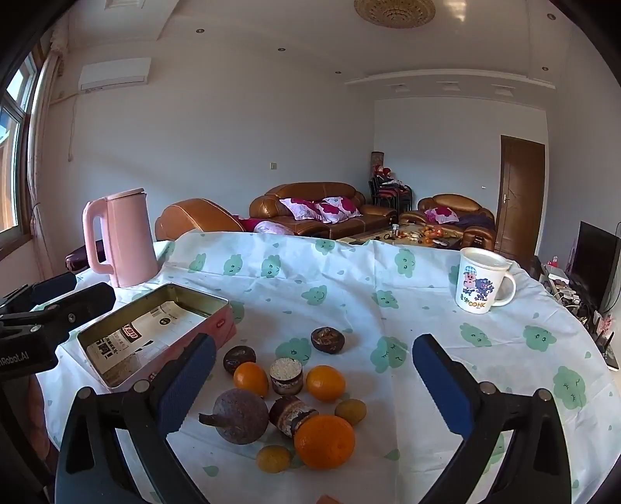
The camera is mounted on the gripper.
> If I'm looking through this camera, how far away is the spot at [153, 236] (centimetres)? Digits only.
203
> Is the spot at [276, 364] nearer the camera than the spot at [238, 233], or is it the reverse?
spot at [276, 364]
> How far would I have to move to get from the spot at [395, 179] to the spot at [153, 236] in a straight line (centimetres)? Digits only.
400
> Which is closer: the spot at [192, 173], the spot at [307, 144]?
spot at [192, 173]
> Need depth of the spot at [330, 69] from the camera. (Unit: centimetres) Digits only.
283
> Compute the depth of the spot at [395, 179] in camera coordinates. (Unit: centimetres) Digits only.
407
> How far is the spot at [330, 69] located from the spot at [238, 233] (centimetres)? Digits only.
385
